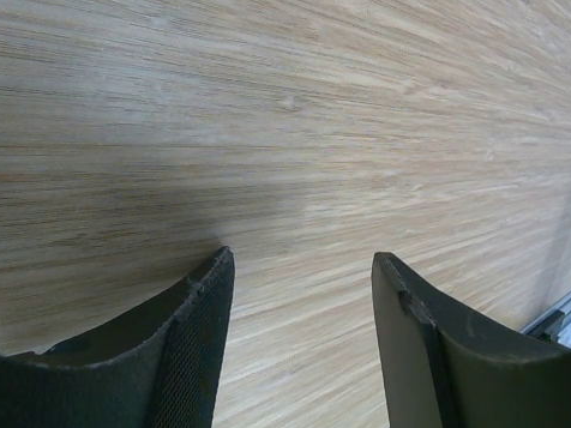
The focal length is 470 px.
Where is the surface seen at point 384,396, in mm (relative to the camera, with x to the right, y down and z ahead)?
(60, 110, 284)

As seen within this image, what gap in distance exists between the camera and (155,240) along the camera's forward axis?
0.436ft

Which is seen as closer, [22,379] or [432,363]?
[22,379]

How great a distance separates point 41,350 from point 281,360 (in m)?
0.098

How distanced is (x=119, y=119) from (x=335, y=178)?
0.286 feet

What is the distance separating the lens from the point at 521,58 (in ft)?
0.839

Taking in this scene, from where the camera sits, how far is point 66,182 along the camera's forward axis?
0.111 m

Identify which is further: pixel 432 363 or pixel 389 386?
pixel 389 386

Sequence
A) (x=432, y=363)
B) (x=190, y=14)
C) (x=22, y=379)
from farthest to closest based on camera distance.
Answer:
(x=190, y=14) → (x=432, y=363) → (x=22, y=379)

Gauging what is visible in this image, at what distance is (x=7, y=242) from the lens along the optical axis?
4.21 inches

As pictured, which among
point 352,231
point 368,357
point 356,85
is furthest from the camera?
point 368,357

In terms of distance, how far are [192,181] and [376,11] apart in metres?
0.088

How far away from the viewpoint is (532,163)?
327 millimetres

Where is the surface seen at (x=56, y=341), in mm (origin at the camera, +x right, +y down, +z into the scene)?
(-58, 32, 123)

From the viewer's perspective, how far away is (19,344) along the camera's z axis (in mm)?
117

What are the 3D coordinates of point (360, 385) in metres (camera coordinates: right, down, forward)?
(0.041, 0.093, 0.256)

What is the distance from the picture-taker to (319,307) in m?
0.202

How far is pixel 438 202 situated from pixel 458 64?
7.2 cm

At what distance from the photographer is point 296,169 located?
16.2cm

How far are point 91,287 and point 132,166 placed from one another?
0.109 feet

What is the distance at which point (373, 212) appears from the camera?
20.5 cm

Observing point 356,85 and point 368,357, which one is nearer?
point 356,85

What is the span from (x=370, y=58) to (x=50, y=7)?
0.107 meters
